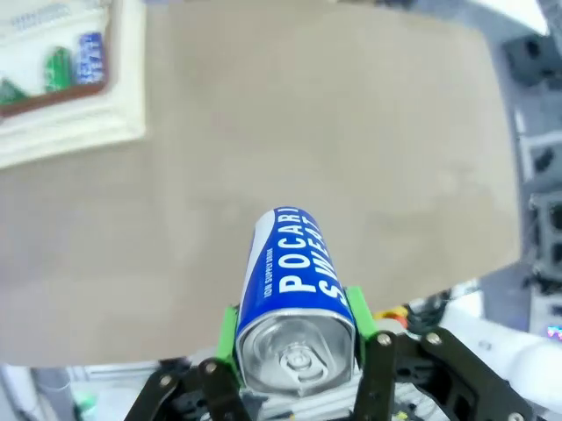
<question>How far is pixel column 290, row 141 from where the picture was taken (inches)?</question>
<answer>Around 20.3 inches.</answer>
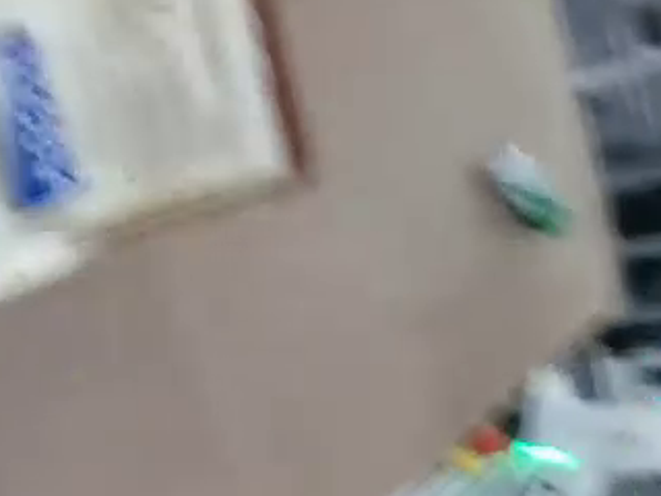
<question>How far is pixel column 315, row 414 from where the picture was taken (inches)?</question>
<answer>Around 29.2 inches.</answer>
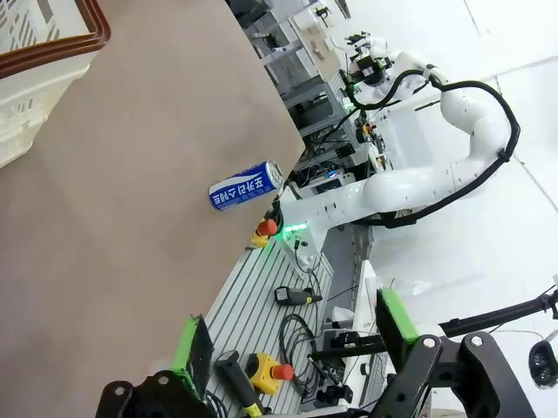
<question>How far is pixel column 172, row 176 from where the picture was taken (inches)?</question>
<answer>Around 21.1 inches.</answer>
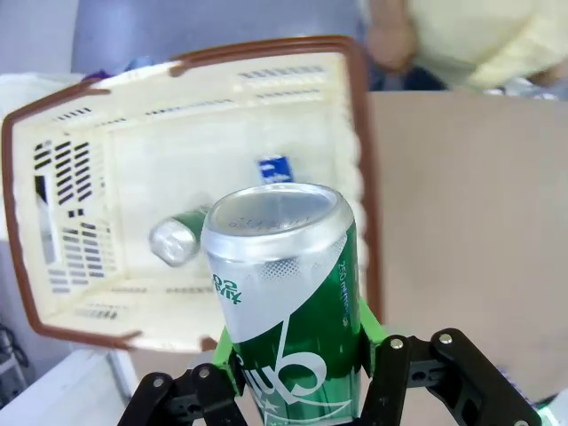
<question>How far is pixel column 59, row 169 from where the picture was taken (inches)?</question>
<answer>Around 12.7 inches.</answer>
